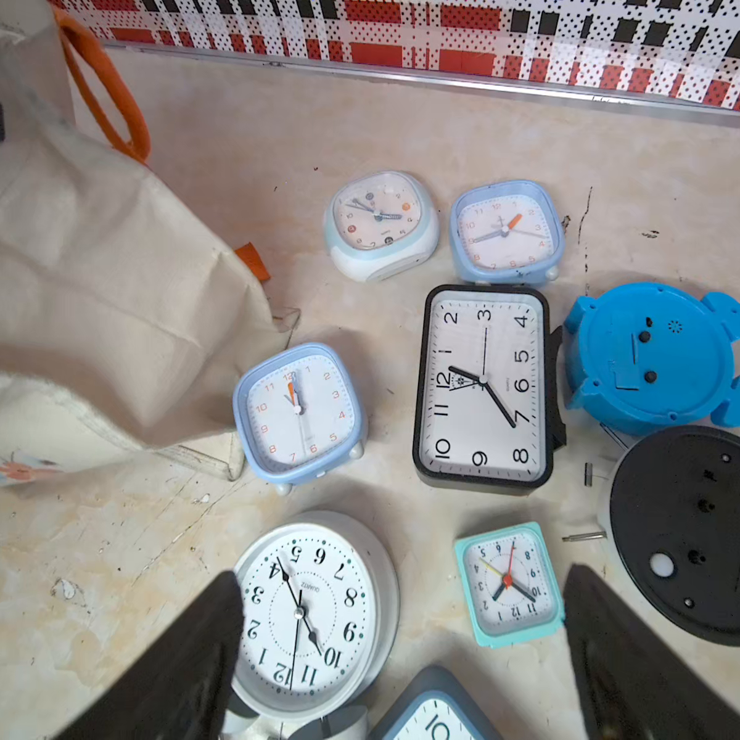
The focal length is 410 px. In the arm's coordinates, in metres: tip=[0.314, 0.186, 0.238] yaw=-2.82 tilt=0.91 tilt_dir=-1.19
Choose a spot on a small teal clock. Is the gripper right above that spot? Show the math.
Small teal clock: at (504, 561)
Going straight down, the gripper lands at: (422, 582)
Gap right in the picture: about 0.056 m
Gap up in the picture: about 0.013 m
Picture right, in the arm's axes = (cos(yaw), sin(yaw)) = (cos(-2.82), sin(-2.82)) = (-0.949, -0.316)
Picture up, in the arm's axes = (-sin(yaw), cos(yaw)) = (0.316, -0.949)
Move = gap right * picture right + gap up * picture up = 0.056 * (-0.949, -0.316) + 0.013 * (0.316, -0.949) = (-0.049, -0.030) m
Goal = tip + move = (0.314, 0.186) + (-0.049, -0.030) = (0.265, 0.156) m
Length of the move = sqrt((-0.049)^2 + (-0.030)^2) = 0.057 m
Lined up (within 0.02 m)? 0.057 >= 0.02, so no
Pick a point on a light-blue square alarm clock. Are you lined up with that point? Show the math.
Light-blue square alarm clock: at (298, 407)
Going straight down, the gripper lands at: (422, 582)
Gap right in the picture: about -0.090 m
Gap up in the picture: about 0.112 m
Picture right, in the arm's axes = (cos(yaw), sin(yaw)) = (cos(-2.82), sin(-2.82)) = (-0.949, -0.316)
Picture up, in the arm's axes = (-sin(yaw), cos(yaw)) = (0.316, -0.949)
Move = gap right * picture right + gap up * picture up = -0.090 * (-0.949, -0.316) + 0.112 * (0.316, -0.949) = (0.121, -0.078) m
Goal = tip + move = (0.314, 0.186) + (0.121, -0.078) = (0.435, 0.108) m
Length of the move = sqrt(0.121^2 + (-0.078)^2) = 0.144 m
Lined up (within 0.02 m)? 0.144 >= 0.02, so no
